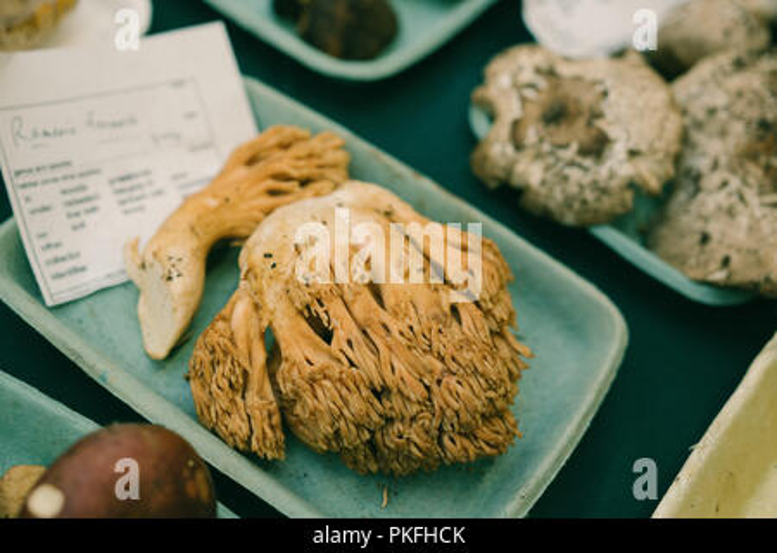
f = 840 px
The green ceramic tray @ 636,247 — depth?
33.4 cm.

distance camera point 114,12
35.5 cm.

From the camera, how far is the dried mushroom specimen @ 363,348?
26.5 cm.

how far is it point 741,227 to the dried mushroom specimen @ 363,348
16.2 cm.

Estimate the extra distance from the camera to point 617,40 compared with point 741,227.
6.7 cm.

